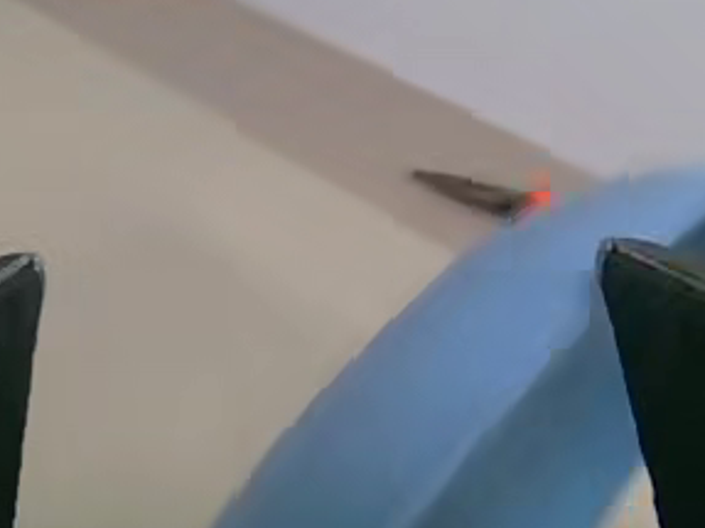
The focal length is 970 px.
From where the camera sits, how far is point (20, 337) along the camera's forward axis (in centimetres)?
8.9

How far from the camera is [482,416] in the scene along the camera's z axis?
9.6 cm

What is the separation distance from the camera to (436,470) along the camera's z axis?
3.58 inches

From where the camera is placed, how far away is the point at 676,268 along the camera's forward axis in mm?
92

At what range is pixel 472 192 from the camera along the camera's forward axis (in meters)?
0.58

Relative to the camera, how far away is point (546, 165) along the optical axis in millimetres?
667

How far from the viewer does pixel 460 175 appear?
2.028ft

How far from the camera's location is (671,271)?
0.299 ft

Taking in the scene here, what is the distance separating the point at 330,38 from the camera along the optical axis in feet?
2.42
